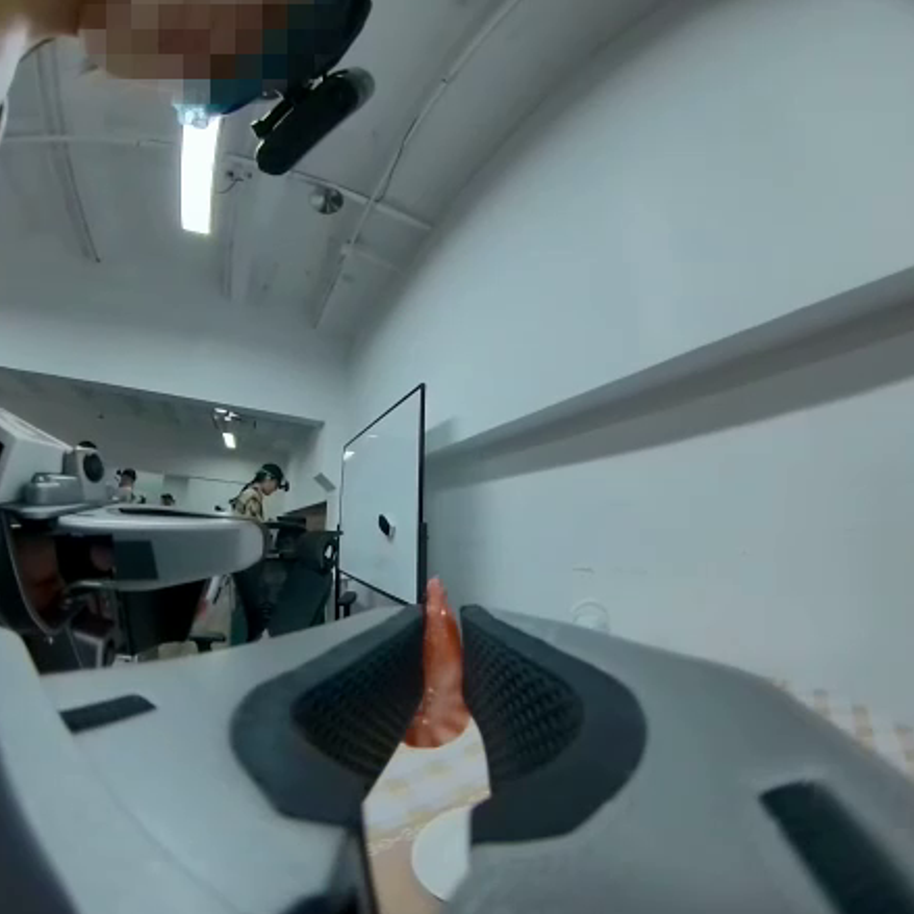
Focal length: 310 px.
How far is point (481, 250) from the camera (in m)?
1.338
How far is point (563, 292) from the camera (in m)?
0.904
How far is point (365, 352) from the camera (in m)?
2.784
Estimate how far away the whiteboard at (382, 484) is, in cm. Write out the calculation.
Real size ≈ 91.9 cm
Edge pixels: (382, 415), (382, 592)
Size in pixels = 592 - 415 = 177 px
Distance from the camera = focal length × real size / size in pixels = 310 × 91.9 / 177 = 161.0 cm
